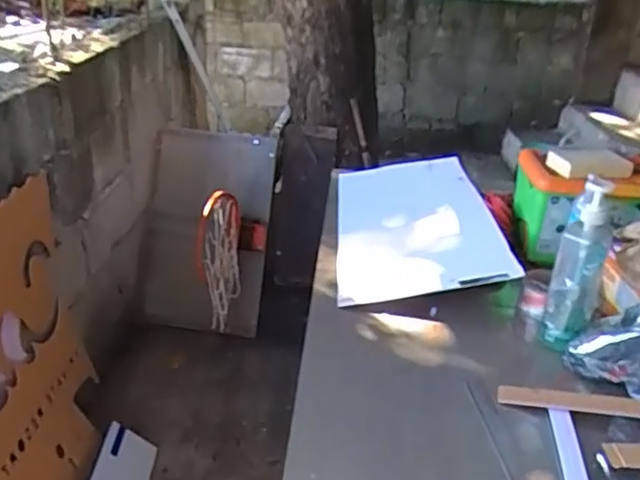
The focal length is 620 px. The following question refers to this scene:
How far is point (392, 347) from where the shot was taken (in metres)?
1.016

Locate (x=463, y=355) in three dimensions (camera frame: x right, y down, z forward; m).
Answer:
(0.241, 0.194, 1.024)

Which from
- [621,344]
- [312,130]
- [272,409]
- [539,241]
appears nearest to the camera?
[621,344]

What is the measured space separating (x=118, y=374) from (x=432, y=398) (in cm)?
141.4

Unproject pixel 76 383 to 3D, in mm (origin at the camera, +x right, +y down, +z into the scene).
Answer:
(-688, 406, 1779)

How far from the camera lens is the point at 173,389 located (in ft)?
6.724

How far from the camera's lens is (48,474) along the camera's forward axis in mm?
1524

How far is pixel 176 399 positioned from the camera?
2036 mm

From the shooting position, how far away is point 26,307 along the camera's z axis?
1631 millimetres

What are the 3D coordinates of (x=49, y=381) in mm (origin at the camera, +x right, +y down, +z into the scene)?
(-705, 369, 1644)

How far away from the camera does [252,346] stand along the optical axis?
86.92 inches

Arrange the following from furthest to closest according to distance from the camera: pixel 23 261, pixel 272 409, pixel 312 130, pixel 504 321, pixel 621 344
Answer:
pixel 312 130
pixel 272 409
pixel 23 261
pixel 504 321
pixel 621 344

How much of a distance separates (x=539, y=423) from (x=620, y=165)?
2.011 feet

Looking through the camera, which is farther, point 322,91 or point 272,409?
point 322,91

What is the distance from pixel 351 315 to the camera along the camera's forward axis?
3.535 feet

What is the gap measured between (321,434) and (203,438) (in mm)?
1281

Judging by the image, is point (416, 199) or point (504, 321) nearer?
point (504, 321)

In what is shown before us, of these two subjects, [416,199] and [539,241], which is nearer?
[539,241]

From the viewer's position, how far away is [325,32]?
2397 mm

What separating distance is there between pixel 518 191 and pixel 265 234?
4.014 feet

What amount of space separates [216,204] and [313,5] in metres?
0.853

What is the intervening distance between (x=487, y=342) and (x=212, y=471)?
40.14 inches

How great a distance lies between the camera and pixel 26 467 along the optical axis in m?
1.460
